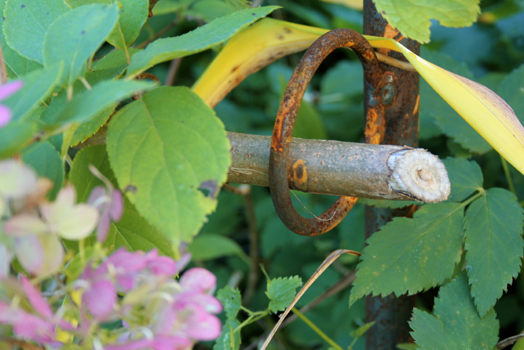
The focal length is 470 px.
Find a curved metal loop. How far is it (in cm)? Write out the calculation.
Pixel: (291, 118)
Opposite edges: (291, 229), (348, 29)
Size in the image = sqrt((348 - 291)**2 + (229 - 29)**2) = 208 px
Actual size ~ 11.4 cm
Distance = focal length * actual size / size in the image = 470 * 11.4 / 208 = 25.8 cm
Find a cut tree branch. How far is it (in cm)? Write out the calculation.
Pixel: (336, 166)
Opposite edges: (77, 145), (447, 179)
Size in the image = sqrt((447 - 77)**2 + (179 - 145)**2) = 372 px
Actual size ~ 19.8 cm
Distance = focal length * actual size / size in the image = 470 * 19.8 / 372 = 25.0 cm
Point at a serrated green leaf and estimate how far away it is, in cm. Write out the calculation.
Pixel: (170, 158)
Opposite edges: (154, 89), (187, 241)
Size in the image = sqrt((187 - 154)**2 + (241 - 89)**2) = 156 px
Actual size ~ 6.8 cm
Distance = focal length * actual size / size in the image = 470 * 6.8 / 156 = 20.5 cm
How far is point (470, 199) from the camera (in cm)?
32.8
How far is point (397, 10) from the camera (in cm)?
29.2
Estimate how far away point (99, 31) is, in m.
0.198
